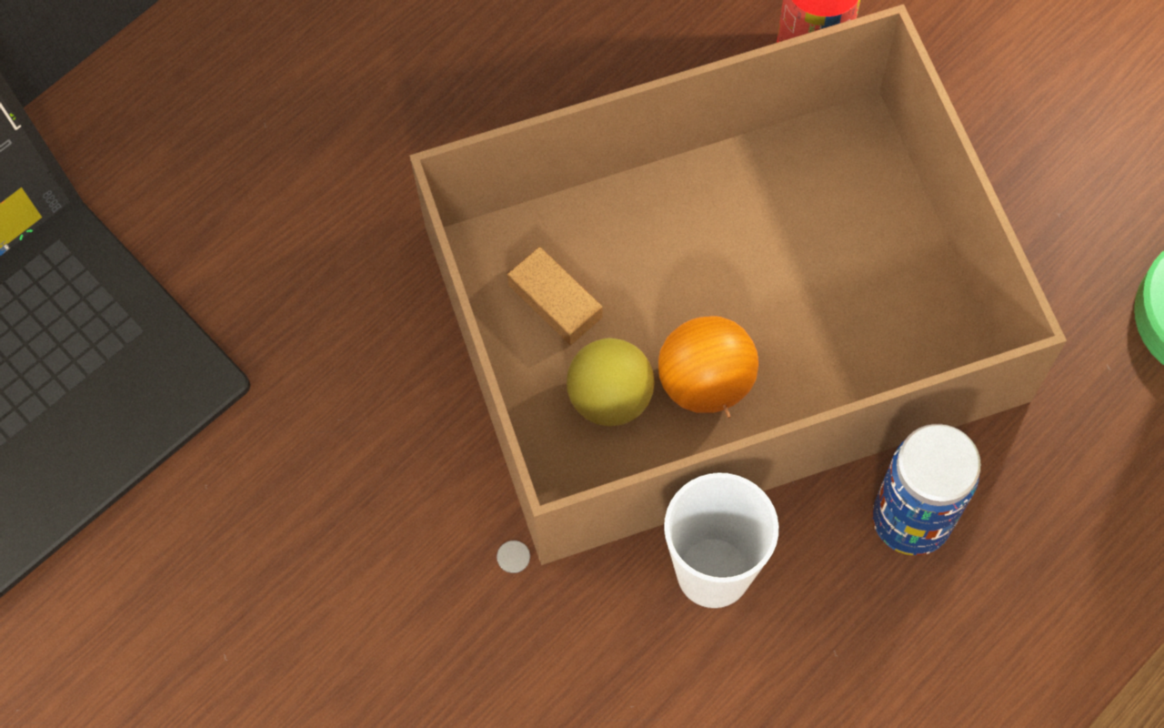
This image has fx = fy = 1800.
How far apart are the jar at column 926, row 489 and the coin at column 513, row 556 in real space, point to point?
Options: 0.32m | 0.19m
0.32m

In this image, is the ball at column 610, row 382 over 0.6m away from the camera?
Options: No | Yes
Yes

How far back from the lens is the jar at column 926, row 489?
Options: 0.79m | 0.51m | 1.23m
1.23m

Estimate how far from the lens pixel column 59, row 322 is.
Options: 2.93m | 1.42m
1.42m

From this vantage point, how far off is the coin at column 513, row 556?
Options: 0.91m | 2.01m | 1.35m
1.35m

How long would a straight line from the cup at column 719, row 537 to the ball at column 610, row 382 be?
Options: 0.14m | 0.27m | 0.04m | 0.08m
0.14m

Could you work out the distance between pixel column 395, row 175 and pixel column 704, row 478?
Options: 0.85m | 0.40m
0.40m

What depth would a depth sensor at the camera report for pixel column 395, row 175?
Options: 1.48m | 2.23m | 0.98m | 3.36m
1.48m

